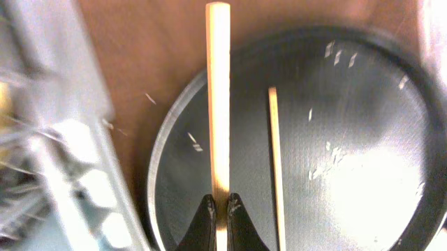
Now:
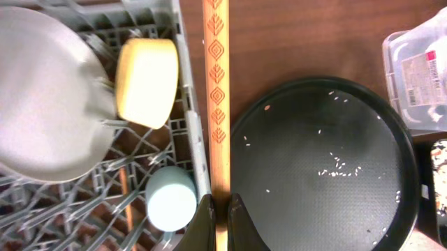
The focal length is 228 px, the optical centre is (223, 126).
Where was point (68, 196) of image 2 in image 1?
out of view
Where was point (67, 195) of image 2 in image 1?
out of view
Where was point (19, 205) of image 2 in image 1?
out of view
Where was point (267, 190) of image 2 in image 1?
hidden
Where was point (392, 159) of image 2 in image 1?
[417, 140]
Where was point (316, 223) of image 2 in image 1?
[305, 239]
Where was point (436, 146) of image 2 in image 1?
out of view
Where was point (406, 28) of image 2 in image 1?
out of view
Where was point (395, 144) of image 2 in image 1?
[425, 118]
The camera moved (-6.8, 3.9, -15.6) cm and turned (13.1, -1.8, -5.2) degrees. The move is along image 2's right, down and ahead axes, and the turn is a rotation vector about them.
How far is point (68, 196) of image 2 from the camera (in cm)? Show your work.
Match in image 1: out of view, so can't triangulate
Estimated depth ~ 34.4 cm
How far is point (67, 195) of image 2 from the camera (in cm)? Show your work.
Match in image 1: out of view, so can't triangulate
Estimated depth ~ 34.3 cm
